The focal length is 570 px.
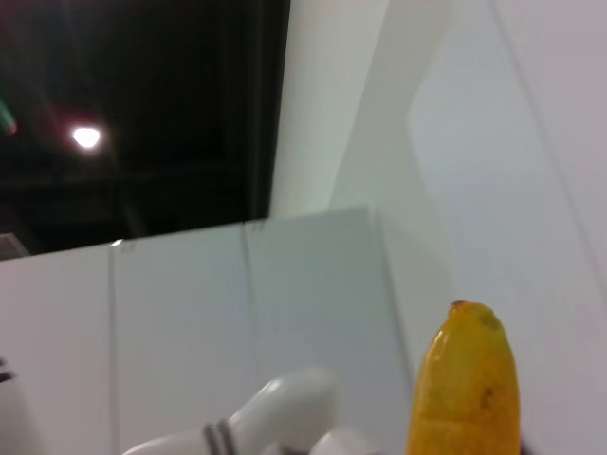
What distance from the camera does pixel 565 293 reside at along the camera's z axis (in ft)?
2.417

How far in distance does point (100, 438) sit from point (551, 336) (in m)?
1.126

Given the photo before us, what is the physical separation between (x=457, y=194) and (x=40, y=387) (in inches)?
45.07

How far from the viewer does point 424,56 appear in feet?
3.580

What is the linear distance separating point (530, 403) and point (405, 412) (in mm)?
639

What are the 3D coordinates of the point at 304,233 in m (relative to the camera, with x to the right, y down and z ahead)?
(-0.014, 0.012, 1.611)

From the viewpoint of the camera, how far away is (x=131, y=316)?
5.044ft

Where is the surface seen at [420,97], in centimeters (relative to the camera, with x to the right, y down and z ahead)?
(21.6, -25.9, 112.6)

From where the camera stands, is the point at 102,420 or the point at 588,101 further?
the point at 102,420

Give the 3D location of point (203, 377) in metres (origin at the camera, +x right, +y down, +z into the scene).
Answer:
(-0.275, 0.383, 1.487)

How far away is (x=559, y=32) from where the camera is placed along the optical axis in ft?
2.292

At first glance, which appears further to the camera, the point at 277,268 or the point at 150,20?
the point at 150,20

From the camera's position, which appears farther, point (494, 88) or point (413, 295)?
point (413, 295)

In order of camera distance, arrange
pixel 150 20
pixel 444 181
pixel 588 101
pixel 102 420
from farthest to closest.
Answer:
pixel 150 20 → pixel 102 420 → pixel 444 181 → pixel 588 101

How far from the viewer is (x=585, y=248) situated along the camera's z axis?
0.691 meters

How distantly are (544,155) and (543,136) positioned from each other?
0.026 meters

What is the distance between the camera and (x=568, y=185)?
71.0cm

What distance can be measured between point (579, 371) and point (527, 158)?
11.19 inches

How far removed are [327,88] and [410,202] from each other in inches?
27.85

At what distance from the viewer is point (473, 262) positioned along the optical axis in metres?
0.970

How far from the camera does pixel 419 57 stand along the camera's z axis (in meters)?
1.112

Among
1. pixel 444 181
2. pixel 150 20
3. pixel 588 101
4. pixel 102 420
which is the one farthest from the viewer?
pixel 150 20

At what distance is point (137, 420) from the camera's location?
144.7 centimetres
